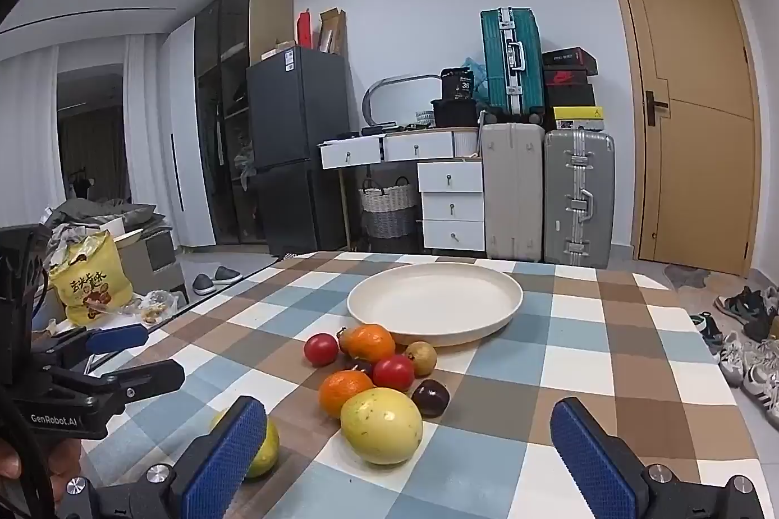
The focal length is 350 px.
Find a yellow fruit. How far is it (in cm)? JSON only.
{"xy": [381, 422], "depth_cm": 18.6}
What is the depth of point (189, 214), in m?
2.77
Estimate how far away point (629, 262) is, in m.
1.76
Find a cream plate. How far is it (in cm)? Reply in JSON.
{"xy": [440, 303], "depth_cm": 41.4}
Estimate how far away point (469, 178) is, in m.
1.62
